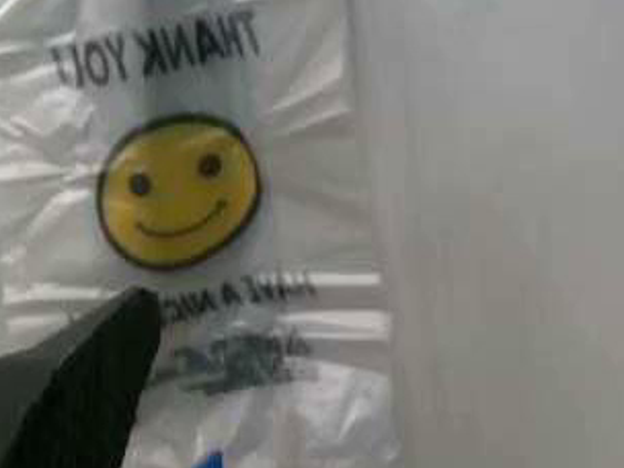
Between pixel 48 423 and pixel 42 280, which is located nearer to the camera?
pixel 48 423

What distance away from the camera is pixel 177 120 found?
525mm

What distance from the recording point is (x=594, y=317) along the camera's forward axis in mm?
551

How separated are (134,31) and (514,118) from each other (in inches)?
11.95

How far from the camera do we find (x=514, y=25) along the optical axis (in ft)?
1.730

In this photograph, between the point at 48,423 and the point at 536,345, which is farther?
the point at 536,345

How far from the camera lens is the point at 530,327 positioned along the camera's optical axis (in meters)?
0.558

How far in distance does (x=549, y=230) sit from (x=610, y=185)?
5.7 cm

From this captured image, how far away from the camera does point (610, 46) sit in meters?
0.519

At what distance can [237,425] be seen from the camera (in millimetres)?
552

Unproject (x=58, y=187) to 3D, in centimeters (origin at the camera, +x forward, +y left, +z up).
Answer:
(56.2, 20.6, 2.7)

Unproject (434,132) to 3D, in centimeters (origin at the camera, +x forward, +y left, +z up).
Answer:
(54.0, -9.9, 6.1)

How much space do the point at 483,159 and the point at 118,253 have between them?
302mm

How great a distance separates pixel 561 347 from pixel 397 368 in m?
0.143

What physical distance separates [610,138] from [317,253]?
0.249 m

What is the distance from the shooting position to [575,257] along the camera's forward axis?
0.546m

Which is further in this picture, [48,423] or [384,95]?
[384,95]

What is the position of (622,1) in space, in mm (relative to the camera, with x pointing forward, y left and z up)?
(514, -245, 137)

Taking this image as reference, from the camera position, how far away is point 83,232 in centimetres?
55.4

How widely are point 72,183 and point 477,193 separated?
0.330 meters

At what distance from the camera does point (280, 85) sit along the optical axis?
49.7 centimetres
